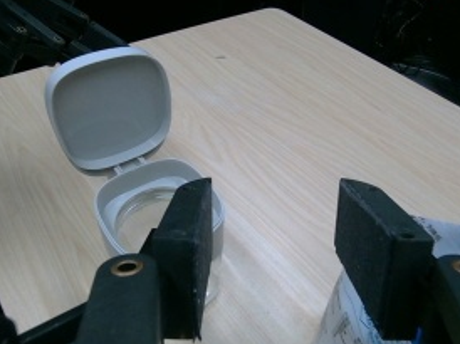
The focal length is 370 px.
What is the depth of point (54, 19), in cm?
27.2
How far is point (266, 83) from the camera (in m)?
0.526
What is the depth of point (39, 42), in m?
0.234
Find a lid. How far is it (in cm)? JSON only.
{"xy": [108, 96], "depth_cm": 22.2}
